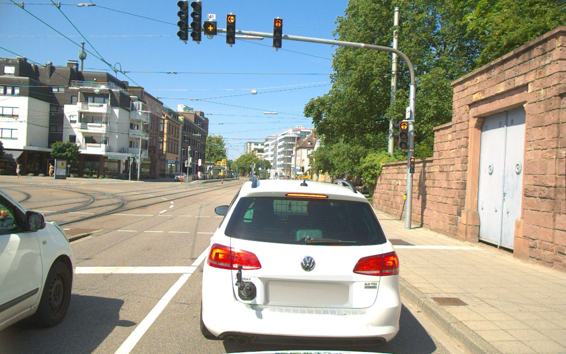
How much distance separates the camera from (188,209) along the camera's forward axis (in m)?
19.5

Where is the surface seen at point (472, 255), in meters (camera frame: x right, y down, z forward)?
(3.58, 1.49, 9.23)

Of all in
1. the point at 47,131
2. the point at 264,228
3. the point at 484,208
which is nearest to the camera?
the point at 264,228

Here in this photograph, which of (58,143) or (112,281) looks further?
(58,143)

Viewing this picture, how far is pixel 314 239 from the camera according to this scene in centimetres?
365

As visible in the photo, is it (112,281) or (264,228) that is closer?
(264,228)

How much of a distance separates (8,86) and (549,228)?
70.3m

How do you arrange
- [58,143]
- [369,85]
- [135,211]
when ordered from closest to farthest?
1. [135,211]
2. [369,85]
3. [58,143]

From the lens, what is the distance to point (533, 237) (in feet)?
28.5

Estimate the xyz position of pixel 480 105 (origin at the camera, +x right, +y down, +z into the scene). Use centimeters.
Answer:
(459, -155, 1131)

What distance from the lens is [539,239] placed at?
27.7ft

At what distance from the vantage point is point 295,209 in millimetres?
3850

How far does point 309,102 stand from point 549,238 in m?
20.7

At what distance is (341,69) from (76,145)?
52.1 m

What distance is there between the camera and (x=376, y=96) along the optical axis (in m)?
24.3

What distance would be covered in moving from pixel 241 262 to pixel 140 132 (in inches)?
2972

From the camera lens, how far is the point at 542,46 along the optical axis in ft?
28.0

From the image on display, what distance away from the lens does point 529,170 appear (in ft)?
29.0

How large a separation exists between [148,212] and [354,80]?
11592 mm

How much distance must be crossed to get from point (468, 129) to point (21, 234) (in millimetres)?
10412

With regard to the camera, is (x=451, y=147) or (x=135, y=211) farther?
(x=135, y=211)

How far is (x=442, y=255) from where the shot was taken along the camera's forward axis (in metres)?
9.12

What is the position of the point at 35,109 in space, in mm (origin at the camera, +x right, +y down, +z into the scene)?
(-34686, -8472, 65555)
